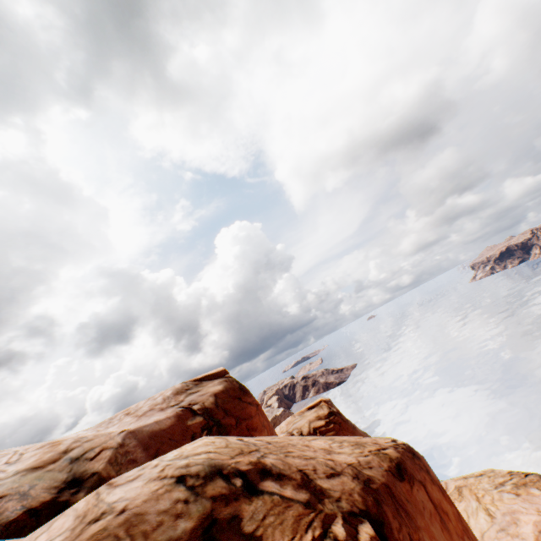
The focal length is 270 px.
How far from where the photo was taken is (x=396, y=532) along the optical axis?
6.52 meters

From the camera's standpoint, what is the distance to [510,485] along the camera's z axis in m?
14.2

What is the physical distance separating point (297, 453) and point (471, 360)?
3309 inches

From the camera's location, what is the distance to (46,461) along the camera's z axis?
8914 millimetres

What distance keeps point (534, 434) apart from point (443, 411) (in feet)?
62.6

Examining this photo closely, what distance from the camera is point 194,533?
5008 mm

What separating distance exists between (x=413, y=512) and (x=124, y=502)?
301 inches

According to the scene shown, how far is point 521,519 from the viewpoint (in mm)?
12062

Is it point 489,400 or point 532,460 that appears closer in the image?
point 532,460

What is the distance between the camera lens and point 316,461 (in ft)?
26.5

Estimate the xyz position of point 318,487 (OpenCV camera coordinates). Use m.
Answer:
(1.20, 5.46, 6.81)

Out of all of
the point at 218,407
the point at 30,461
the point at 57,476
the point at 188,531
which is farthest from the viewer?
the point at 218,407

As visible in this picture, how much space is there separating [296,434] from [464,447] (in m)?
34.2

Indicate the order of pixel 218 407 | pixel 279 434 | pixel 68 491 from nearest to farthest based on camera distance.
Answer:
pixel 68 491 < pixel 218 407 < pixel 279 434

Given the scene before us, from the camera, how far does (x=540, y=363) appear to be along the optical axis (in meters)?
53.6

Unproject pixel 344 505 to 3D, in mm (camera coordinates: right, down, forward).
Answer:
(1741, 5522, 6367)

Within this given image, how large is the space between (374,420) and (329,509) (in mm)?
75155

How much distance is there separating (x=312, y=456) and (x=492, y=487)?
43.4 feet

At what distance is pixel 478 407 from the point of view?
50.8m

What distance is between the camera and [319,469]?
764cm

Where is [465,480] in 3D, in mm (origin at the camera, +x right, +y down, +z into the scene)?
(11356, 12243, 15766)

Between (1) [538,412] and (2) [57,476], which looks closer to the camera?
(2) [57,476]

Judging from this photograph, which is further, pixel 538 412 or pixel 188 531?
pixel 538 412
